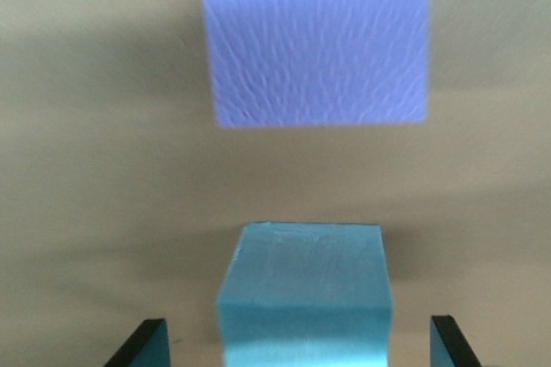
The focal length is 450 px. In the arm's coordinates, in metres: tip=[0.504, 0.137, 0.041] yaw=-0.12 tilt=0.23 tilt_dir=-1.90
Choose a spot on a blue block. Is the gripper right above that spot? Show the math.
Blue block: at (305, 336)
Spot straight below the gripper: (300, 327)
Error right in the picture ≈ 0.003 m
Error up in the picture ≈ 0.009 m (as if seen from straight overhead; perspective puts the point's pixel below the landing spot)
Picture right, in the arm's axes = (cos(yaw), sin(yaw)) = (cos(-0.12), sin(-0.12)) = (0.993, -0.120)
Picture up, in the arm's axes = (-sin(yaw), cos(yaw)) = (0.120, 0.993)
Move = error right · picture right + error up · picture up = 0.003 · (0.993, -0.120) + 0.009 · (0.120, 0.993) = (0.004, 0.009) m
New position = tip + move = (0.504, 0.137) + (0.004, 0.009) = (0.508, 0.146) m
Distance to move = √(0.004² + 0.009²) = 0.010 m
Lined up (within 0.02 m)? 0.010 < 0.02, so yes
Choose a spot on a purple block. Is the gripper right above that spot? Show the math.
Purple block: at (312, 2)
Spot straight below the gripper: (300, 327)
Error right in the picture ≈ 0.009 m
Error up in the picture ≈ 0.112 m
Picture right, in the arm's axes = (cos(yaw), sin(yaw)) = (cos(-0.12), sin(-0.12)) = (0.993, -0.120)
Picture up, in the arm's axes = (-sin(yaw), cos(yaw)) = (0.120, 0.993)
Move = error right · picture right + error up · picture up = 0.009 · (0.993, -0.120) + 0.112 · (0.120, 0.993) = (0.022, 0.110) m
New position = tip + move = (0.504, 0.137) + (0.022, 0.110) = (0.526, 0.247) m
Distance to move = √(0.022² + 0.110²) = 0.112 m
Lined up (within 0.02 m)? 0.112 ≥ 0.02, so no
